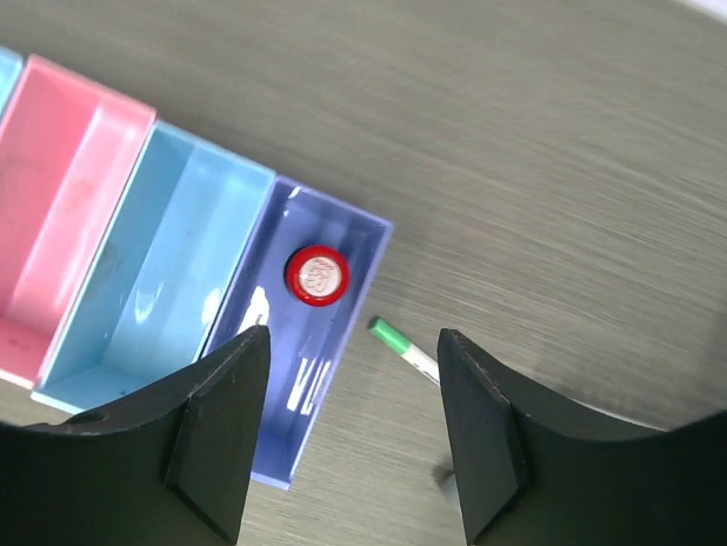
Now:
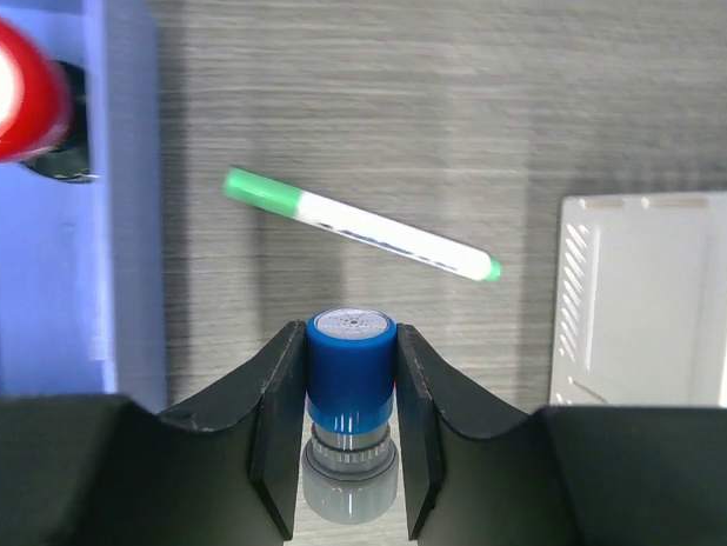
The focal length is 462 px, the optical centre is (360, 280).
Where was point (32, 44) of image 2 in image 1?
[349, 270]
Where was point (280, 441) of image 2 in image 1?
on the gripper
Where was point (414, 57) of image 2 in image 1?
[491, 292]
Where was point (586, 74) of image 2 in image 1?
[580, 330]
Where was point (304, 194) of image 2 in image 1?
[411, 345]
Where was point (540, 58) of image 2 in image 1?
[557, 313]
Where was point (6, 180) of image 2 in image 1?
[263, 285]
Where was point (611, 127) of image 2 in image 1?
[587, 363]
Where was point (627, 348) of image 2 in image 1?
hidden
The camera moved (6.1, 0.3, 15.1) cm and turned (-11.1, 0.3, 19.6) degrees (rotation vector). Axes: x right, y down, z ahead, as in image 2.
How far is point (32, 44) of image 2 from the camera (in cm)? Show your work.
Match in image 1: (349, 270)
Lens distortion: small
Without the rotation = (349, 270) rotated by (11.1, -0.3, -19.6) degrees = (328, 186)
Disparity in x = 328 - 32 = 296 px
Pixels from centre = 328 - 360 = -32 px
Depth = (focal length * move right - pixels from centre * move ahead) / disparity = (462 * 6.1 - (-32) * 15.1) / 296 = (2818.2 - (-483.2)) / 296 = 3301.4 / 296 = 11.2 cm
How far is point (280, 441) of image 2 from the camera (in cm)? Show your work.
Match in image 1: it moves with the camera, so can't triangulate
Depth by eye ≈ 9.0 cm
